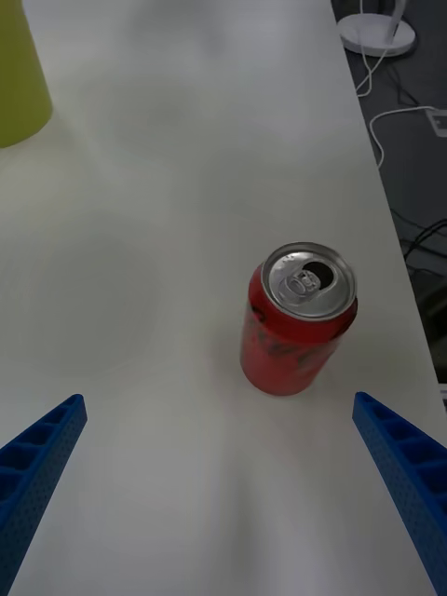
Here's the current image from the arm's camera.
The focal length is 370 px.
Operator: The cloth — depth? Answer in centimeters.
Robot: I don't see any cloth in this image.
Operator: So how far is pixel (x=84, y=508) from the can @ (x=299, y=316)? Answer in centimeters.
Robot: About 20.3cm
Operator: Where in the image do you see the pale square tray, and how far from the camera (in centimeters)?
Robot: I don't see any pale square tray in this image.
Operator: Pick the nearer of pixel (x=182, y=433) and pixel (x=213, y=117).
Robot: Pixel (x=182, y=433)
